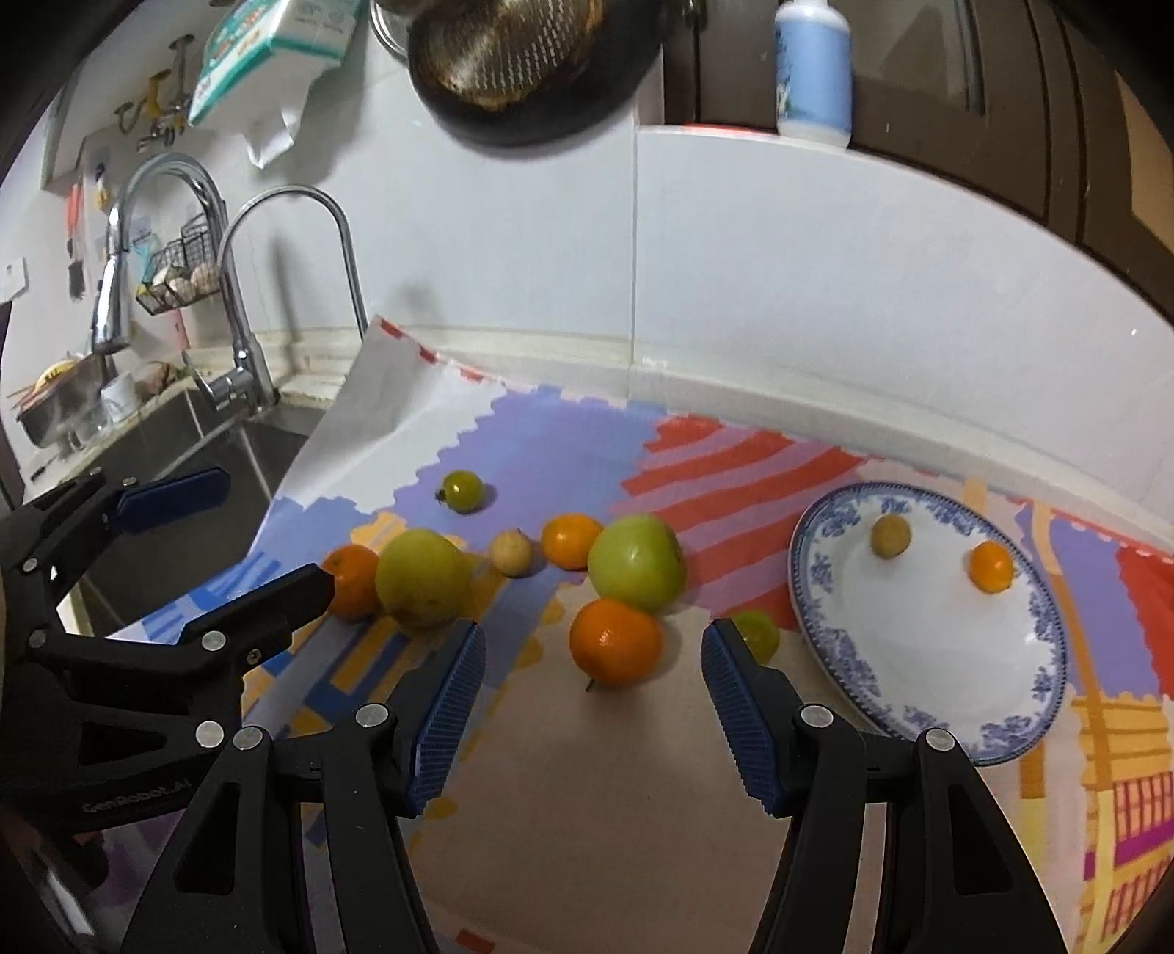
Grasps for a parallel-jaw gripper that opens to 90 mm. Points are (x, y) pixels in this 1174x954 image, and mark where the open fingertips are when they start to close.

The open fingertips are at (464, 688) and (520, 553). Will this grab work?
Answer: No

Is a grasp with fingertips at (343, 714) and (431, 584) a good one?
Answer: No

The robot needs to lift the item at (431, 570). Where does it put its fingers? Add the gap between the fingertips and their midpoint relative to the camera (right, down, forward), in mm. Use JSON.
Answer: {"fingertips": [[368, 621], [492, 568]], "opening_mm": 71, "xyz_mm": [-83, 46, 218]}

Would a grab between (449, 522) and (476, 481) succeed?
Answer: Yes

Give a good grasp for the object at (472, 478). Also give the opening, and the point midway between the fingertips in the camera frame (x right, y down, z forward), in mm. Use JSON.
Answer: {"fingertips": [[439, 534], [486, 473]], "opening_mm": 65, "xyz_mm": [-85, -2, 290]}

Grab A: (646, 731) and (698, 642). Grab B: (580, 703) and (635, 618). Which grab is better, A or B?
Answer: B

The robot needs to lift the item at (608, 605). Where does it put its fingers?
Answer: [[536, 690], [685, 628]]

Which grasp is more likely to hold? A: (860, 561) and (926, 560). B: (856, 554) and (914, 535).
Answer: B

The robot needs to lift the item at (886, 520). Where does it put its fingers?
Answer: [[856, 526], [916, 562]]

